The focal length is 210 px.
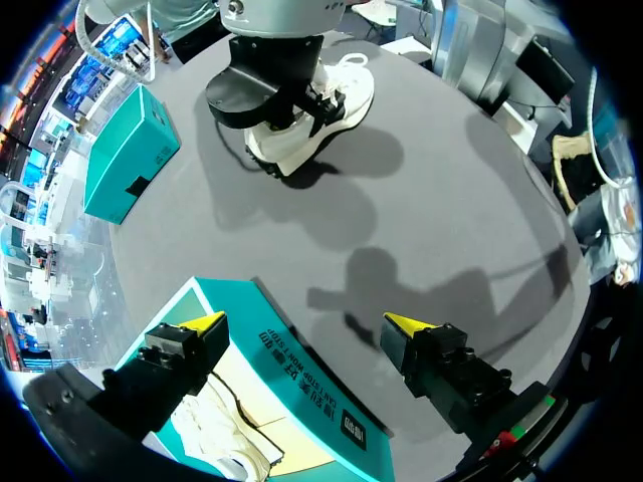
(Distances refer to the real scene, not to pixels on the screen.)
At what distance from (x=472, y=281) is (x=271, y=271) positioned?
12.61 inches

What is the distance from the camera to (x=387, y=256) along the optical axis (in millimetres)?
296

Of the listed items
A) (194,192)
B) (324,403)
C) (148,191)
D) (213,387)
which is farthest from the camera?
(148,191)

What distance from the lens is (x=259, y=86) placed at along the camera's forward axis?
0.147 m

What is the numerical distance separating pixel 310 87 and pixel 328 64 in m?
0.342

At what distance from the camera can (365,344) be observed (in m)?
0.276

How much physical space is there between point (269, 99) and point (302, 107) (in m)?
0.074

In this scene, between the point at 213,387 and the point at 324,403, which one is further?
the point at 213,387

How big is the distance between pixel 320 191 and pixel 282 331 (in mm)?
220

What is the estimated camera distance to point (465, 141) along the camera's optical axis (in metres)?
0.305

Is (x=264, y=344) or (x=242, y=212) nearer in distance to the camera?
(x=264, y=344)

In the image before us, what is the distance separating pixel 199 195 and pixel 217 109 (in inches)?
10.73

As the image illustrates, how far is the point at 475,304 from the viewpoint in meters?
0.255

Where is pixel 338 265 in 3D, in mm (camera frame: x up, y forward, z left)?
(-36, 306, -33)

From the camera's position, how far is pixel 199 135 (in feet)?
1.366

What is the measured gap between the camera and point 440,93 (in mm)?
334

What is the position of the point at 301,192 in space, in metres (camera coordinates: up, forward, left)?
(0.078, 0.338, 0.022)

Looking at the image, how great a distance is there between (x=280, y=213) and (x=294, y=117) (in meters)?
0.151

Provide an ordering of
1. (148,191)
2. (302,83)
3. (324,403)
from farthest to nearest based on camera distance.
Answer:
(148,191) > (324,403) > (302,83)

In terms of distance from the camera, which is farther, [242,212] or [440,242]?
[242,212]

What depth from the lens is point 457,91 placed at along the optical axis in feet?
1.078

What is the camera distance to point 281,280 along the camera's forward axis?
31.5 centimetres

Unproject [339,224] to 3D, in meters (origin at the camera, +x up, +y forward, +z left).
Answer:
(0.024, 0.317, -0.035)
